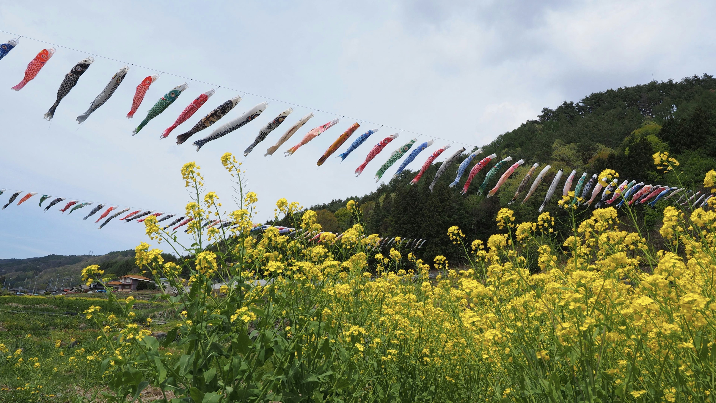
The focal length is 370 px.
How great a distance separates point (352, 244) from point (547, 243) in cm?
263

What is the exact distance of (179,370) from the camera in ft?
6.57

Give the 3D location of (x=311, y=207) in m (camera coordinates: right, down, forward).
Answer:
(-7.50, 0.95, 59.69)

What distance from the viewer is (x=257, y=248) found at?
2.76m

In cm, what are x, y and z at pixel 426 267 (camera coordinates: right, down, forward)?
(106, 101, 569)

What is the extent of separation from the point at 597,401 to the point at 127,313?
8.47 ft

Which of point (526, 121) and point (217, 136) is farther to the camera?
point (526, 121)

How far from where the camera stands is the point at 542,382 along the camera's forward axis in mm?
1774

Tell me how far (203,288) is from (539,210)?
827 cm

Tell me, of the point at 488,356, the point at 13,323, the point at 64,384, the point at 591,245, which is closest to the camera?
the point at 488,356

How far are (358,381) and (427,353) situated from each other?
0.92m

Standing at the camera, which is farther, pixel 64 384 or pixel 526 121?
pixel 526 121

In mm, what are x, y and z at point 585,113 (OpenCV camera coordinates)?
(34509, -13421, 56281)

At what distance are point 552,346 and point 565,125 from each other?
174 feet

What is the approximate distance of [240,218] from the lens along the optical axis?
2.67m

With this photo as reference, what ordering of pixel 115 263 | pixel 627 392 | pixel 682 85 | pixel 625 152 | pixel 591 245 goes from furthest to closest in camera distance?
1. pixel 115 263
2. pixel 682 85
3. pixel 625 152
4. pixel 591 245
5. pixel 627 392

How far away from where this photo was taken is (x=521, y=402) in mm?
2031

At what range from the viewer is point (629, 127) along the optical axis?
133 ft

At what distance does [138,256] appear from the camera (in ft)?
7.80

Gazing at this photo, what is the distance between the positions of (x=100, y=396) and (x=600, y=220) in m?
6.18

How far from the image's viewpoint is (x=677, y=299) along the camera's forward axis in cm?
179

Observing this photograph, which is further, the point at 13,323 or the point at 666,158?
the point at 13,323

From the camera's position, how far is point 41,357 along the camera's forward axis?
566cm
